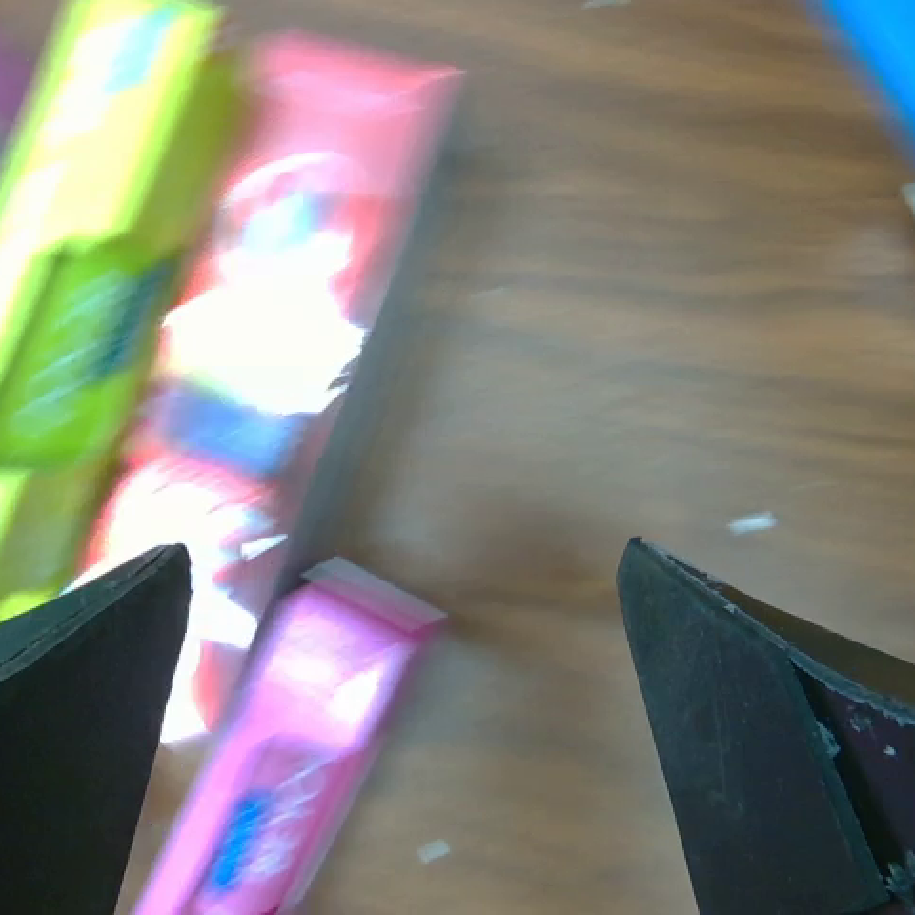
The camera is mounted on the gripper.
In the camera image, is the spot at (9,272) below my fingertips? no
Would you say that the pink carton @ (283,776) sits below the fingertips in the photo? yes
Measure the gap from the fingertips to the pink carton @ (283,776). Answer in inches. 4.0 inches
